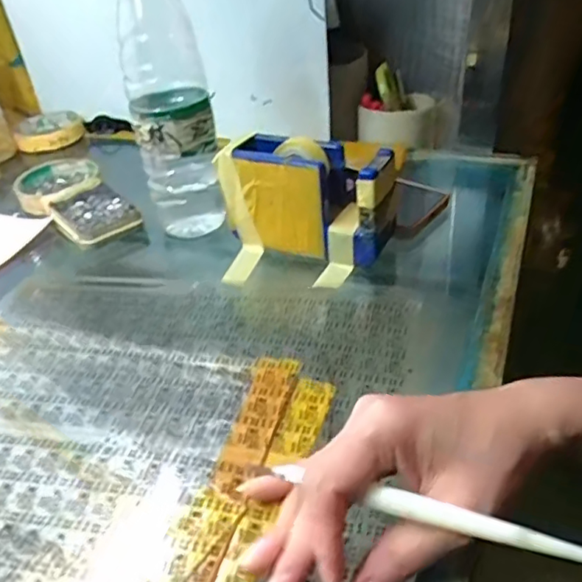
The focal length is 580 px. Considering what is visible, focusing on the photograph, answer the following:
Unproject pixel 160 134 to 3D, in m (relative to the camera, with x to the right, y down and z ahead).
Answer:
(-0.103, -0.123, 0.456)

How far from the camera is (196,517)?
281 millimetres

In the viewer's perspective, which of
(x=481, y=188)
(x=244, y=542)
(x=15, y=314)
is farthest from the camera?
(x=481, y=188)

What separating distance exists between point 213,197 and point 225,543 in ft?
1.070

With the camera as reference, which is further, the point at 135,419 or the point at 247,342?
the point at 247,342

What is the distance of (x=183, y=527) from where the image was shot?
0.278 m

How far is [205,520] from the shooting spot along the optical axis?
0.280 metres

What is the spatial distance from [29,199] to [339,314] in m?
0.360

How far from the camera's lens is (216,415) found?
0.331 metres

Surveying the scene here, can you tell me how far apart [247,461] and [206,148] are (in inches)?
10.60

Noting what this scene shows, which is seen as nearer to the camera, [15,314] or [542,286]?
[15,314]

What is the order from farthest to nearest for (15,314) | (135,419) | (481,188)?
(481,188) > (15,314) > (135,419)

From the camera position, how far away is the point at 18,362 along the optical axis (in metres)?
0.385

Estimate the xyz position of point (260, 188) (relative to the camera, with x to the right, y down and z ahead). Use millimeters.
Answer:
(-24, -80, 452)

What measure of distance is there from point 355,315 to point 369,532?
0.515 ft

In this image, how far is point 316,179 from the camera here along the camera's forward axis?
422mm

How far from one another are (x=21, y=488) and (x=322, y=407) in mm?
166

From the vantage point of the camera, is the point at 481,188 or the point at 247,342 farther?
the point at 481,188

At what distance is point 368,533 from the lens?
272 mm

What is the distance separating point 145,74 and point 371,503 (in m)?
0.359

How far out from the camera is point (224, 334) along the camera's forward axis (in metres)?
0.390

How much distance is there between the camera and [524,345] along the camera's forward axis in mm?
654

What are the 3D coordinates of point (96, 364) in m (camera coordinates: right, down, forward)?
(-0.127, 0.048, 0.376)
